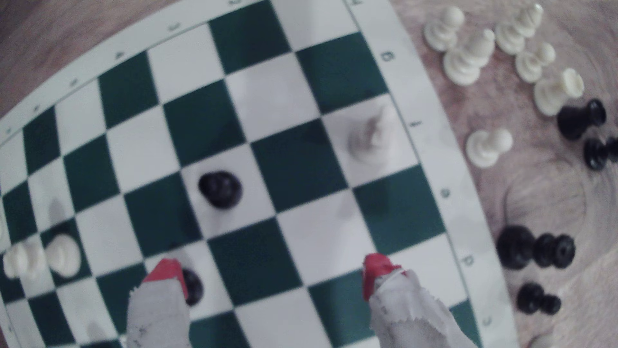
Checking: how far is the surface at 61,228 from my camera right now? [cm] Answer in a sentence.
The surface at 61,228 appears at a camera distance of 17.5 cm.
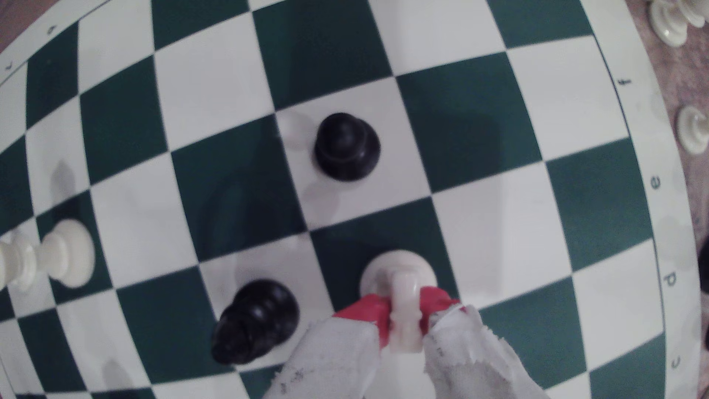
Checking: how far is the surface at 331,211 from my camera right now? [cm] Answer in a sentence.
The surface at 331,211 appears at a camera distance of 12.9 cm.
